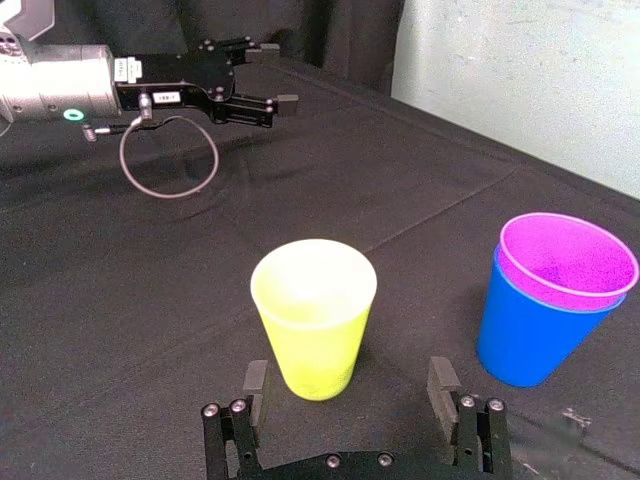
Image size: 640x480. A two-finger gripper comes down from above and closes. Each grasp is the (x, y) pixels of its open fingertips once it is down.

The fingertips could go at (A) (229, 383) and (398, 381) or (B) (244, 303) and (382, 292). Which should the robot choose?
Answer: B

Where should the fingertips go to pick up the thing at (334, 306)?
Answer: [[239, 319], [390, 312]]

